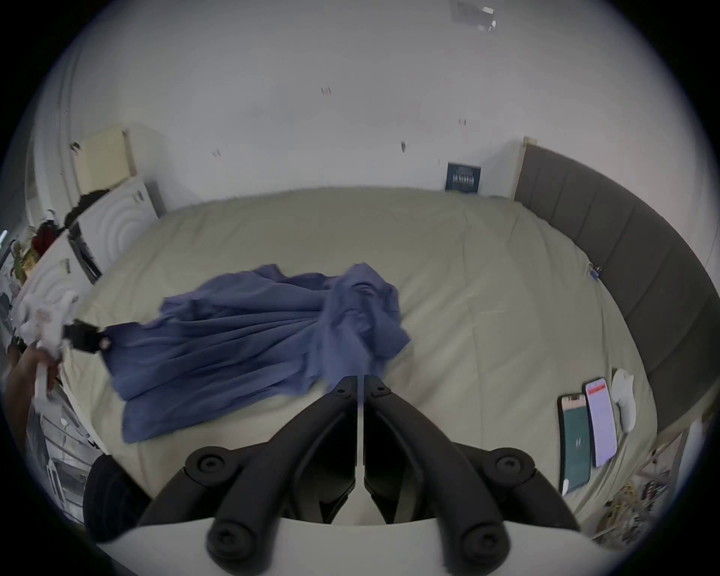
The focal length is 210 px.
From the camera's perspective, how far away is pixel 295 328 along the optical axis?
0.290 m

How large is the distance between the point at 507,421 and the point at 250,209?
98.2 centimetres

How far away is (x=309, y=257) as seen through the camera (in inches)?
18.56

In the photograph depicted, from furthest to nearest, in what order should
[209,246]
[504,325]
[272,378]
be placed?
[209,246]
[504,325]
[272,378]

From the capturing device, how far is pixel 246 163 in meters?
0.884

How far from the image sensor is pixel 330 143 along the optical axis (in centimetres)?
82.7

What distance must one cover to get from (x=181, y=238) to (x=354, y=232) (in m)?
0.676

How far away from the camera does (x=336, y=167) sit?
0.906 m

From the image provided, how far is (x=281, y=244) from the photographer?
0.521 m

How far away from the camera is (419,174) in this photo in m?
0.904

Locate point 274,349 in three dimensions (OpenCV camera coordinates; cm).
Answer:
(-11.9, 8.5, 27.1)

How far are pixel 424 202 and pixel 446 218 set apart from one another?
160 mm

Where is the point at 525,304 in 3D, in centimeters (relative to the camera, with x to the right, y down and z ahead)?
(32.9, 3.3, 34.2)

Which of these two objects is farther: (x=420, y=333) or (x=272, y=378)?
(x=420, y=333)

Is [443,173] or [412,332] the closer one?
[412,332]

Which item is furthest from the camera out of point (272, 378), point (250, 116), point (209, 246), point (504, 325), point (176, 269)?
point (250, 116)

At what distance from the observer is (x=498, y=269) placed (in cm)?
41.9

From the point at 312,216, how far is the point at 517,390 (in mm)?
679

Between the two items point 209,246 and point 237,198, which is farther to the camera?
point 237,198

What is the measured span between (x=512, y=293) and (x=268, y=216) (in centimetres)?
74.2

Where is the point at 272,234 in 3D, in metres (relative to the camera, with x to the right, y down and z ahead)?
(-0.249, -0.152, 0.563)

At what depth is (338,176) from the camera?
0.935 m

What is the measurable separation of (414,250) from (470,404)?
0.347m
